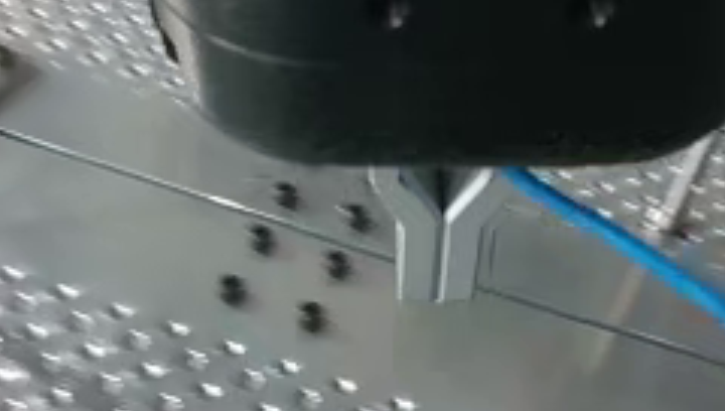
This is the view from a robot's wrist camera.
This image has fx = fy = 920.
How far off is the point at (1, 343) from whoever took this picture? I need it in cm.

29.6

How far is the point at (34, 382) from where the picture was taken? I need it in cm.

28.6

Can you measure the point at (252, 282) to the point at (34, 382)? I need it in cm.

8.3

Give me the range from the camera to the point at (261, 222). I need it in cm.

36.2

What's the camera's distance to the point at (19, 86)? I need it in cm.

40.3

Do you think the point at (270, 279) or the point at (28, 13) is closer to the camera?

point at (270, 279)

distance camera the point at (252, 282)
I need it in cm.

33.5

